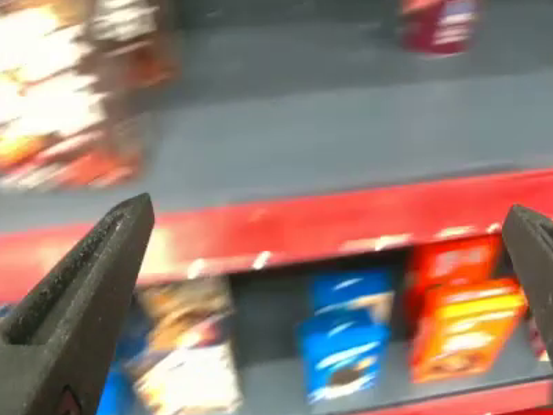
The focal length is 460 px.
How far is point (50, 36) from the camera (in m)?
0.23
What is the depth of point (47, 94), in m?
0.25
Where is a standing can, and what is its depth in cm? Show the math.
Position in the image: (437, 17)
Edge pixels: (403, 20), (475, 20)
Span in pixels = 475 − 403 = 72 px
True span ≈ 6.2 cm
Distance from the camera = focal length × true span ÷ span in pixels = 460 × 6.2 ÷ 72 = 39.6 cm
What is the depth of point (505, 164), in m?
0.30
